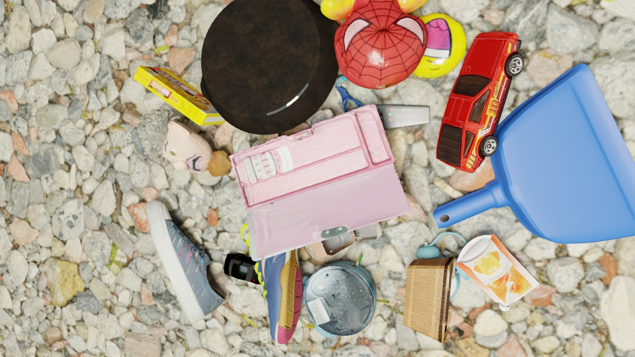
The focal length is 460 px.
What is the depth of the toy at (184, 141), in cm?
78.5
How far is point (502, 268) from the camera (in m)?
0.645
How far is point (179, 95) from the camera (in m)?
0.767
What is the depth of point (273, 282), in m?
0.690
